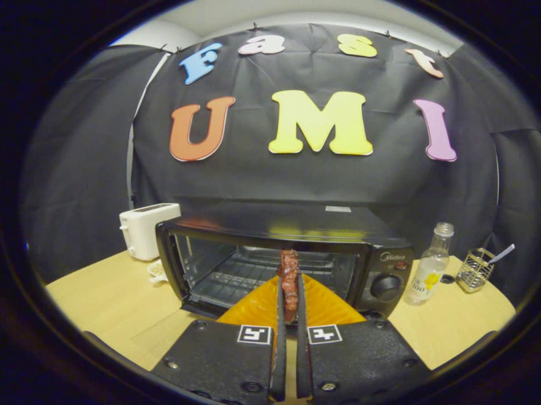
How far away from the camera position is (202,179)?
63.4 centimetres

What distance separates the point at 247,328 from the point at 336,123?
2.117 feet

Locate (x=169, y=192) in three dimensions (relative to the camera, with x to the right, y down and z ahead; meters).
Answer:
(-0.414, -0.050, 0.653)

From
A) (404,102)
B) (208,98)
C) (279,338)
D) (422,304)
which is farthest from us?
(208,98)

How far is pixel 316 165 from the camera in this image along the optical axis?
559mm

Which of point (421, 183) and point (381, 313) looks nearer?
point (381, 313)

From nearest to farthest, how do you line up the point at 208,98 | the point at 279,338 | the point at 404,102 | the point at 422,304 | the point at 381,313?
the point at 279,338, the point at 381,313, the point at 422,304, the point at 404,102, the point at 208,98

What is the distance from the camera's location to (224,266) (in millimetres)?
375

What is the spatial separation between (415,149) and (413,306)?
0.564 metres

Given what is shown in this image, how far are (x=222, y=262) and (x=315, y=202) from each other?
35.3cm

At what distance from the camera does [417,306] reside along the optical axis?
0.213 metres

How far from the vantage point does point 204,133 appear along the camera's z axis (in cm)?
62.4

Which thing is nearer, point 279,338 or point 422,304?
point 279,338

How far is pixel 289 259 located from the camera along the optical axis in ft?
0.482

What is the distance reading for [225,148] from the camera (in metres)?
0.614

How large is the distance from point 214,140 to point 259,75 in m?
0.382

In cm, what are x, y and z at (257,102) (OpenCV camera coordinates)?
(-6.0, -43.3, 58.7)

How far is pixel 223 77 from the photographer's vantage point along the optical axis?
0.586m

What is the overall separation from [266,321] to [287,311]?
0.022m

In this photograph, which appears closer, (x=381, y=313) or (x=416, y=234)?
(x=381, y=313)

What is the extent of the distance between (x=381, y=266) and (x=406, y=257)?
0.032m

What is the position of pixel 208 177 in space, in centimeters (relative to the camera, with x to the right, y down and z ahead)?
(-22.7, -10.4, 63.0)

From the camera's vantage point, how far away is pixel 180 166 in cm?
63.7
